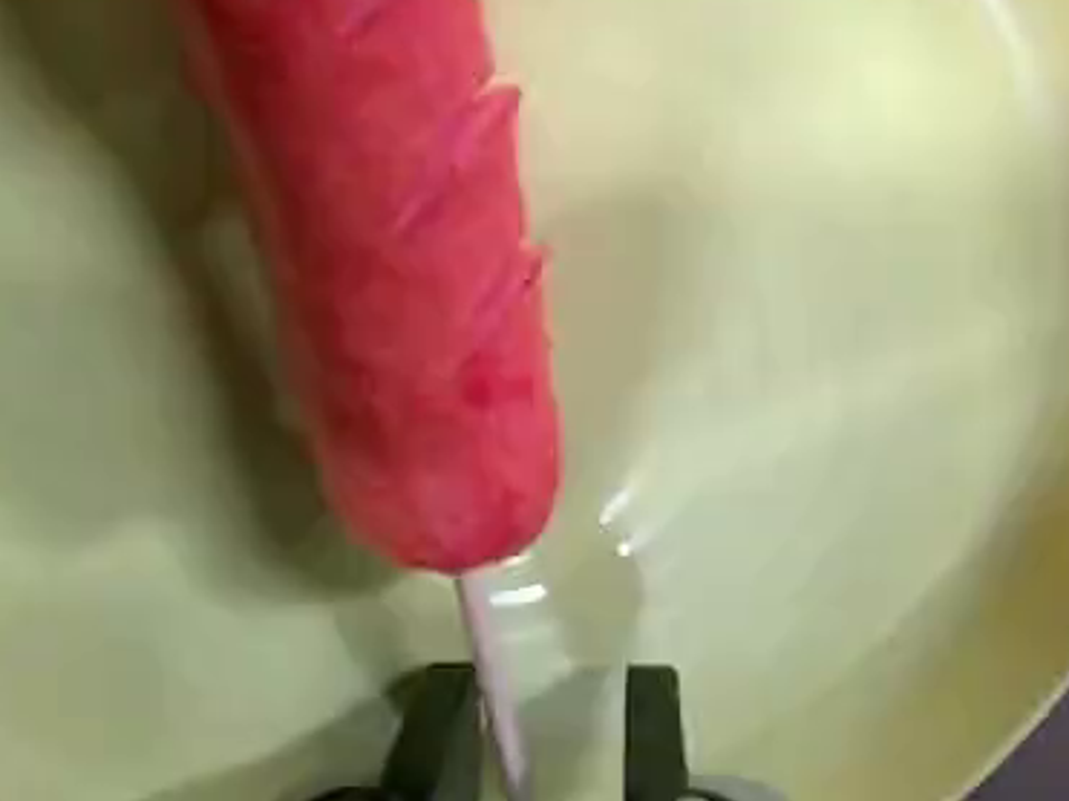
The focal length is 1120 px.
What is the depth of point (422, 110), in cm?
9.6
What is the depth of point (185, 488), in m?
0.135
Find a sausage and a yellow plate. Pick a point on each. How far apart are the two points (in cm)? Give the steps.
Sausage: pixel (327, 90), depth ≈ 9.3 cm
Yellow plate: pixel (897, 180), depth ≈ 13.6 cm
Difference across the image ≈ 5.8 cm
Depth difference = 13.6 − 9.3 = 4.3 cm
Straight-line distance = √(difference across the image² + depth difference²) = √(5.8² + 4.3²) = 7.2 cm
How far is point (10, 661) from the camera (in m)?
0.139
